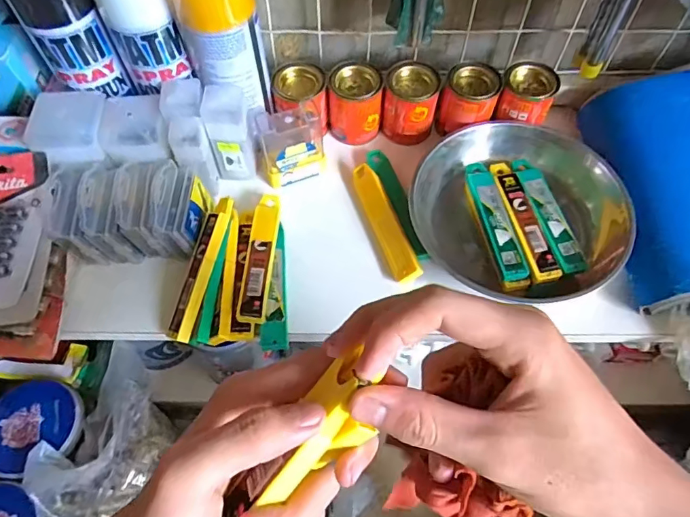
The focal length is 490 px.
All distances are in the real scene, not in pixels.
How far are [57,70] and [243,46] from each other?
17.4 cm

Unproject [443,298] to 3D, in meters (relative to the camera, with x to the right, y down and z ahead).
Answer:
(0.038, 0.016, 0.190)

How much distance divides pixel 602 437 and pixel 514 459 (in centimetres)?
3.6

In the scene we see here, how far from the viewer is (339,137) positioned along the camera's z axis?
0.537 metres

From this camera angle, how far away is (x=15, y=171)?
43.7 cm

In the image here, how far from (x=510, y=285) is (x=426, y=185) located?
0.418 feet

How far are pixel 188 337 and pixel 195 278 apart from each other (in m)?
0.051

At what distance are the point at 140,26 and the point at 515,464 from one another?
423 millimetres

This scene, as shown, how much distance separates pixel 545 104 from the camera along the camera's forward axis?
499 millimetres

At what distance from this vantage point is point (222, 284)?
432 mm

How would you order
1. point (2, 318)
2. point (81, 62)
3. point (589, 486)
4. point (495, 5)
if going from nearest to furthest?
point (589, 486)
point (2, 318)
point (81, 62)
point (495, 5)

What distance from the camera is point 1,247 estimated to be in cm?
39.4

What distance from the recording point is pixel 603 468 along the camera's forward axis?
18.6 centimetres

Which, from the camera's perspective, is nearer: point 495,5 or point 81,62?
point 81,62

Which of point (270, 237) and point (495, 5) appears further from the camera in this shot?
point (495, 5)

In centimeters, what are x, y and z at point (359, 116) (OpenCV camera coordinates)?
(1.5, -14.7, 50.2)

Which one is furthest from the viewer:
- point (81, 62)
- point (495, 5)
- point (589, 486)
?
point (495, 5)

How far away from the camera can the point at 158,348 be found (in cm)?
66.0

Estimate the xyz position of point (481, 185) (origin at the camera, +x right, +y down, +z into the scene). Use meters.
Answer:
(0.135, -0.072, 0.481)

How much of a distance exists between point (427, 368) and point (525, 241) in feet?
0.845

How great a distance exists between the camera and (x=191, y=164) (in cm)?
44.8

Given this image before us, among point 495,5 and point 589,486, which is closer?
point 589,486

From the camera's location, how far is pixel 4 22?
0.467m
